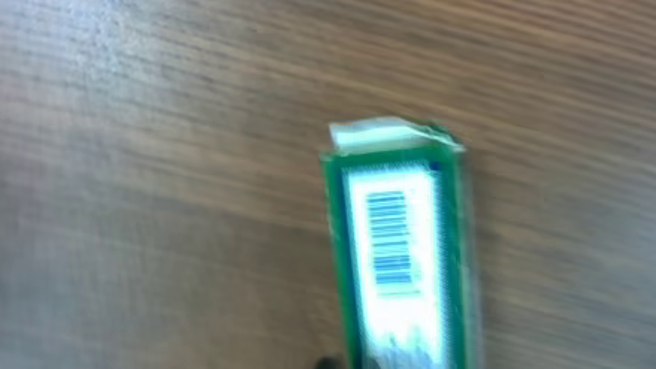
1. Is the spot at pixel (401,360) nearer to the camera than the spot at pixel (233,251), or the other way round? Tell me briefly.
Should be the spot at pixel (401,360).
2. What is the Euclidean distance between the spot at pixel (401,360) and the spot at pixel (130,224)? Tell me briefly.
~8.1cm
3. i need the depth for the spot at pixel (148,326)
Tell me briefly.
13.7cm from the camera.
4. Based on this photo, what's the distance between the spot at pixel (314,283) and the spot at pixel (233,251)? Tell me briefly.
Estimated: 2.4cm.
5. Guess how far the spot at pixel (314,283) is from the lens. Tell me briefly.
Its depth is about 13.4cm.
6. Not the pixel distance, the real one: how far is the spot at pixel (148,326) from the spot at pixel (626,145)? Tell me briefly.
Best guess: 14.0cm.
7. Let me know the depth of the spot at pixel (626,145). Tell me briefly.
That's 12.6cm.
8. I want to know how far the spot at pixel (598,56) is from the camera. Tell me briefly.
Around 12.3cm.
